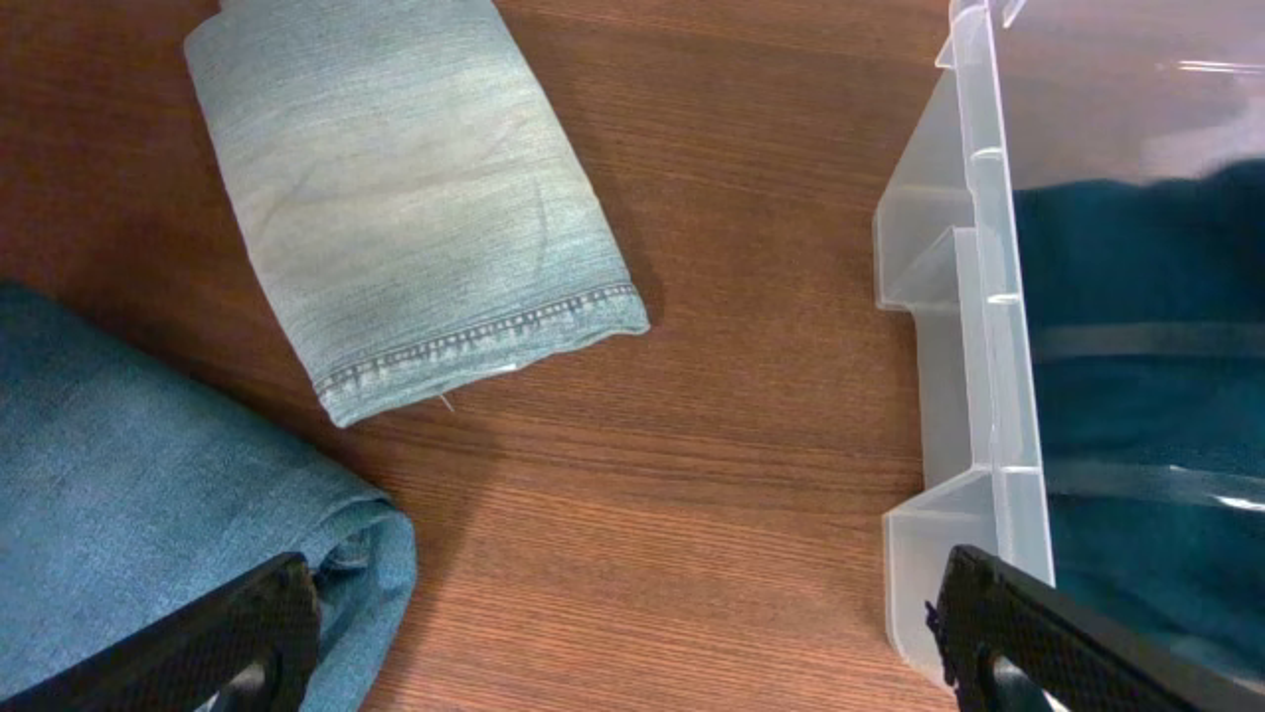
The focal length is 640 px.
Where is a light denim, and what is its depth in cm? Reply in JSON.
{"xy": [437, 260], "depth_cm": 29.2}
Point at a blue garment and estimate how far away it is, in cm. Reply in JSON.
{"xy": [1143, 256], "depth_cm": 25.7}
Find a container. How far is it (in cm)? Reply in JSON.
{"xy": [1096, 88], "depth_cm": 27.4}
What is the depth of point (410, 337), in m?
0.278
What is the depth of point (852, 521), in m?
0.299
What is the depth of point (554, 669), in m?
0.280
